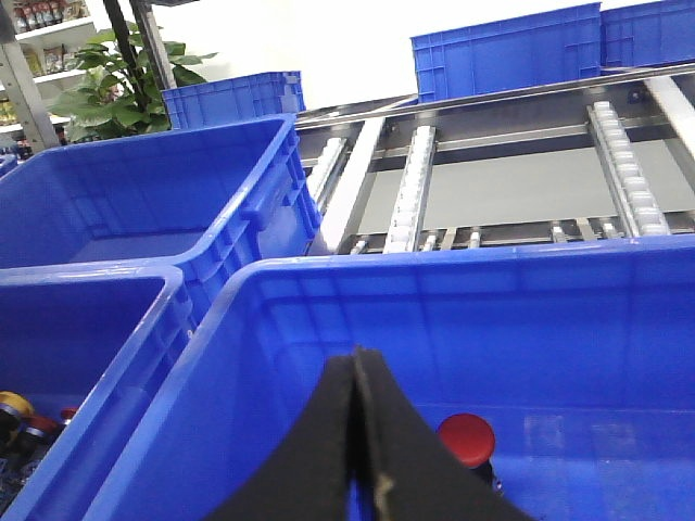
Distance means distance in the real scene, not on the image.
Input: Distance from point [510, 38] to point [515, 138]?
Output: 41.1 cm
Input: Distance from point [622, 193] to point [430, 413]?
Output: 42.8 cm
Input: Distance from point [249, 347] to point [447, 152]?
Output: 71.3 cm
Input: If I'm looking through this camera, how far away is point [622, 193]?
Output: 69.9 cm
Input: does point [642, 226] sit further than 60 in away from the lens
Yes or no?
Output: no
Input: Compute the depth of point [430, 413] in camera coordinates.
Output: 46.2 cm
